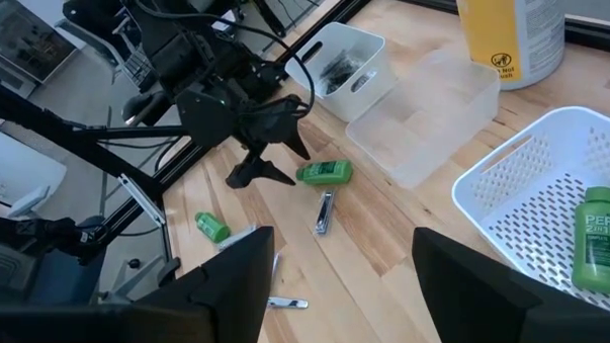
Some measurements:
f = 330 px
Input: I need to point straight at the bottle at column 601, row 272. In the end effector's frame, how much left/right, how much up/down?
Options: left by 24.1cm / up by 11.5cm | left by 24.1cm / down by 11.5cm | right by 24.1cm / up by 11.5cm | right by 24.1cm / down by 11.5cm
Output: right by 24.1cm / down by 11.5cm
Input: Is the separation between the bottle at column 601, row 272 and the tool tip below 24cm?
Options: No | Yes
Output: No
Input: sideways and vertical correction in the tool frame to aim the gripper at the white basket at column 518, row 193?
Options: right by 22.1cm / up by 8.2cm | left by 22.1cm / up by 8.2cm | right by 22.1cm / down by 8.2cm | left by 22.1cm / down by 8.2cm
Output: right by 22.1cm / down by 8.2cm
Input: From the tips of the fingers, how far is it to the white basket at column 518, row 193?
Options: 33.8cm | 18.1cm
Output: 33.8cm
